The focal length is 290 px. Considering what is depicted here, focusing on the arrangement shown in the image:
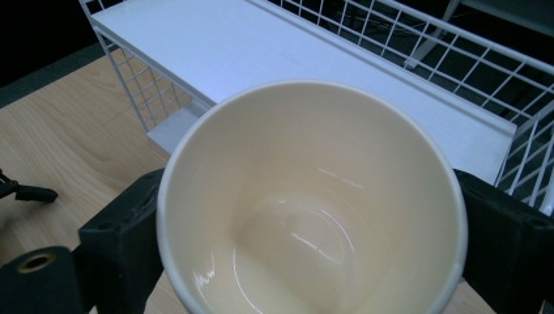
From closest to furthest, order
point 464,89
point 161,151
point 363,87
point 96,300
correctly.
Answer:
1. point 96,300
2. point 363,87
3. point 161,151
4. point 464,89

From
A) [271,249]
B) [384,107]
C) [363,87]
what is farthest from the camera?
[363,87]

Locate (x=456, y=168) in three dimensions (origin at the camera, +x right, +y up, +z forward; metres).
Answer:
(0.134, -0.008, 0.210)

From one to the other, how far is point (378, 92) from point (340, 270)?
0.186 meters

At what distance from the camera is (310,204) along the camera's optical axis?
0.414ft

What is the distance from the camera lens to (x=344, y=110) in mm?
95

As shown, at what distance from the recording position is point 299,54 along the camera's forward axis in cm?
27.3

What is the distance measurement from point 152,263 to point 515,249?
8.2 centimetres

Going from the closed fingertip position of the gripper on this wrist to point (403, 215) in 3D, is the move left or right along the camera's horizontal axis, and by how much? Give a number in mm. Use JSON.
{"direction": "right", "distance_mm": 32}

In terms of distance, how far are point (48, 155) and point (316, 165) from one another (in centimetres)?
47.8

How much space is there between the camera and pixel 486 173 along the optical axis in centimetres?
20.9

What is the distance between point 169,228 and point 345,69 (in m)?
0.236

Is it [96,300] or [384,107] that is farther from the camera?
[384,107]

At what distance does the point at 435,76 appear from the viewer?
1582 mm

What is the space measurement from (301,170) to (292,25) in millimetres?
229

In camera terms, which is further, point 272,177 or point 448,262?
point 272,177

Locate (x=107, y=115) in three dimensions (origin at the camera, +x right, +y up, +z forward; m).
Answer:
(-0.284, 0.069, 0.475)

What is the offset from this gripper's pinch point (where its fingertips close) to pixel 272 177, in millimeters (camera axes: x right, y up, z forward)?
(-11, -2, 9)

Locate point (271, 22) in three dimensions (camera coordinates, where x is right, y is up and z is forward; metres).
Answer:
(-0.006, 0.141, 0.299)

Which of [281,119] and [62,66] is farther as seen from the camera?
[62,66]

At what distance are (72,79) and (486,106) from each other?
1.743 m

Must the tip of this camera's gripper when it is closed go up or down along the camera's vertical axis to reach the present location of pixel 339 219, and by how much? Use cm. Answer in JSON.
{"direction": "down", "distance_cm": 2.0}

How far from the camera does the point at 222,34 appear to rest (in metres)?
0.283

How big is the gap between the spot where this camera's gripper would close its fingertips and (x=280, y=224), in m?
0.025

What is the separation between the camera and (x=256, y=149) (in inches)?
4.20

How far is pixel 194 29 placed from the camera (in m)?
0.285

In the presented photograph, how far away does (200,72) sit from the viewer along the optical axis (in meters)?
0.250
